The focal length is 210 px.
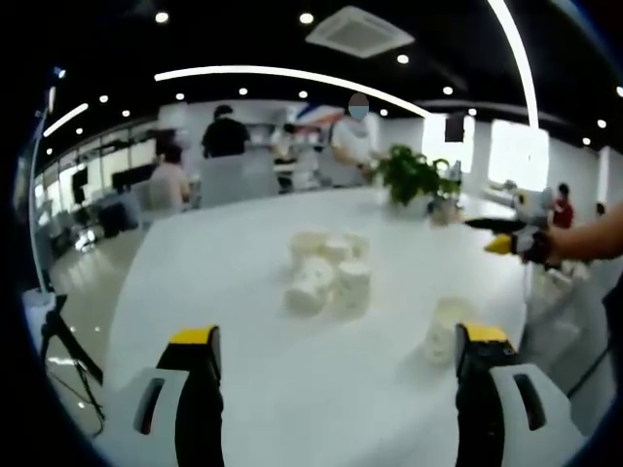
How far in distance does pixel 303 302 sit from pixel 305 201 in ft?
2.445

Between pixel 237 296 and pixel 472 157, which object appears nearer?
pixel 237 296

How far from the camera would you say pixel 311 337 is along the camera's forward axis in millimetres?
281

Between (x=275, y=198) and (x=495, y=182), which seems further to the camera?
(x=495, y=182)

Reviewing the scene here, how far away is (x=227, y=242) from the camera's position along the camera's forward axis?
21.89 inches

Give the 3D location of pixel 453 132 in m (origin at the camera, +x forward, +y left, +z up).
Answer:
(1.714, -1.273, 1.125)

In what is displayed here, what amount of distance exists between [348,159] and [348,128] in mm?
263

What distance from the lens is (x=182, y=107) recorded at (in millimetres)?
3003

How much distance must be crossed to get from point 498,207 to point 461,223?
97.2 centimetres

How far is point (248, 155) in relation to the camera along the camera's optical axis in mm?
1021

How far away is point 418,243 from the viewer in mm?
599

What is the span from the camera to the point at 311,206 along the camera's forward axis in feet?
3.056

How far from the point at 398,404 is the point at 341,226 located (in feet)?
1.912

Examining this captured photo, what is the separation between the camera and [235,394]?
0.582 feet

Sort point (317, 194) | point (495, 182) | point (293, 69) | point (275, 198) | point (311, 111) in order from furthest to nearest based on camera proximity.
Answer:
1. point (311, 111)
2. point (495, 182)
3. point (293, 69)
4. point (317, 194)
5. point (275, 198)

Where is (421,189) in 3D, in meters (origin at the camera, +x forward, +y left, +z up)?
(0.773, -0.363, 0.203)

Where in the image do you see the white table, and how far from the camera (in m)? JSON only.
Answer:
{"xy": [224, 292], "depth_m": 0.356}

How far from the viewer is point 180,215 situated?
79.7 centimetres
